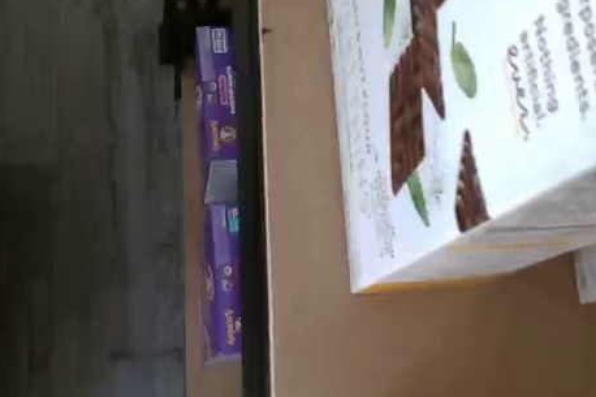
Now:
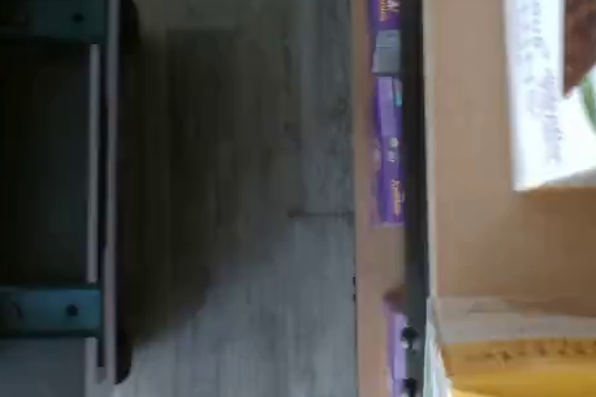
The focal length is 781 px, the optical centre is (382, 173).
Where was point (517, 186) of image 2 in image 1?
[355, 288]
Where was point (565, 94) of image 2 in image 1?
[394, 191]
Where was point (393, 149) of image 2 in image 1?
[227, 277]
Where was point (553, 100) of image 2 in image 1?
[384, 199]
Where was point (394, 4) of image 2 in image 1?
[227, 135]
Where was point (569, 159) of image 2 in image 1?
[400, 252]
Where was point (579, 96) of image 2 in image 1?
[407, 192]
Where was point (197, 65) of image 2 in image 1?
[12, 200]
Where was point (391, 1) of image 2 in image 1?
[223, 132]
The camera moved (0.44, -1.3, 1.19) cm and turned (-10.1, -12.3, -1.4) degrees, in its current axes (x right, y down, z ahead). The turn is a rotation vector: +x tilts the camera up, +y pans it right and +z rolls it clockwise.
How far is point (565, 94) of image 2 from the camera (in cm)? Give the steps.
Same point in image 1: (394, 191)
Lens distortion: small
Corrected for the turn = (394, 191) rotated by (10.1, 12.3, 1.4) degrees = (568, 53)
Disparity in y = 53 - 94 = -41 px
Pixels from centre = 53 - 173 = -120 px
Depth = (focal length * move down - pixels from centre * move ahead) / disparity = (781 * (-1.3) - (-120) * 1.19) / (-41) = (-1015.3 - (-142.8)) / (-41) = -872.5 / (-41) = 21.3 cm
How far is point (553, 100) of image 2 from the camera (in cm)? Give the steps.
Same point in image 1: (384, 199)
Lens distortion: small
Corrected for the turn = (384, 199) rotated by (10.1, 12.3, 1.4) degrees = (557, 61)
Disparity in y = 61 - 100 = -39 px
Pixels from centre = 61 - 173 = -112 px
Depth = (focal length * move down - pixels from centre * move ahead) / disparity = (781 * (-1.3) - (-112) * 1.19) / (-39) = (-1015.3 - (-133.28)) / (-39) = -882.02 / (-39) = 22.6 cm
